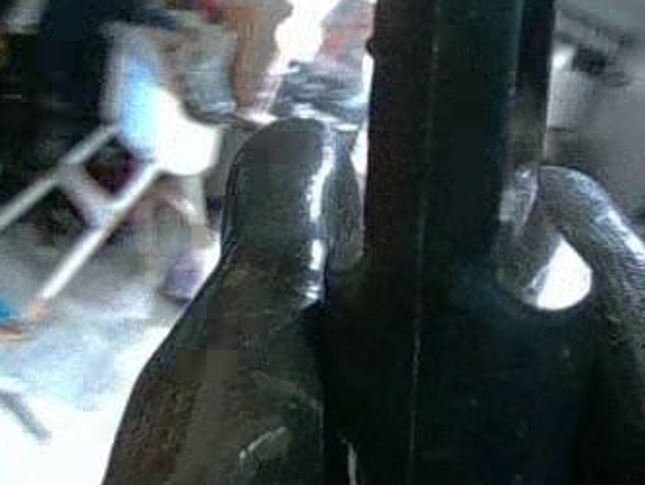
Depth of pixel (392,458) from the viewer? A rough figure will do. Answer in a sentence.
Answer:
It's about 63mm away.
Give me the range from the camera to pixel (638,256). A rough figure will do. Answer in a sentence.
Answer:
Pixel (638,256) sits about 72mm away.
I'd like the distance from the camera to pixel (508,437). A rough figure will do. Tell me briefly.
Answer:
Estimated at 61mm.
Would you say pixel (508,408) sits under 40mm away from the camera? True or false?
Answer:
false
